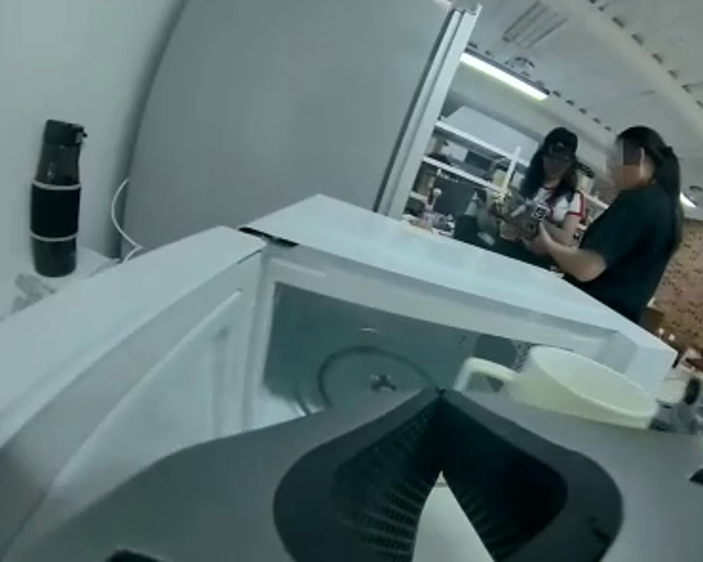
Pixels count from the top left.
distance camera to the round turntable @ column 379, row 376 (meters): 0.408
distance camera to the surface at column 331, row 35 (meters): 0.438
distance camera to the surface at column 358, row 192 (meters): 0.561
distance camera to the surface at column 285, row 276 (meters): 0.205
distance camera to the surface at column 654, row 86 (meters): 1.135
distance camera to the surface at column 612, row 50 (meters): 1.126
the surface at column 356, row 99 distance to camera (meters): 0.490
